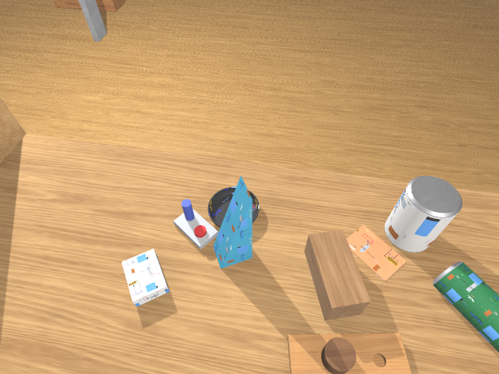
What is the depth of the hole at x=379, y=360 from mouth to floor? 7 millimetres
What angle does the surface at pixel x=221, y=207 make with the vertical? 90 deg
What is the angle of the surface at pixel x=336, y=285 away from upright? 90 deg
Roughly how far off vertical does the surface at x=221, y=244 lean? 19 deg
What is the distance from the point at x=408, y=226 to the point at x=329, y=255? 129 millimetres
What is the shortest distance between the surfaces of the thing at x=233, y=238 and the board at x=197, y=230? 10 millimetres
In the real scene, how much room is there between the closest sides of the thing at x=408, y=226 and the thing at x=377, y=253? 7 millimetres
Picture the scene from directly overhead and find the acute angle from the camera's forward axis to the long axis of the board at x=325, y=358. 89 deg
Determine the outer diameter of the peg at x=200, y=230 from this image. 20 millimetres
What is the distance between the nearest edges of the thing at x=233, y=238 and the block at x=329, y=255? 85 millimetres
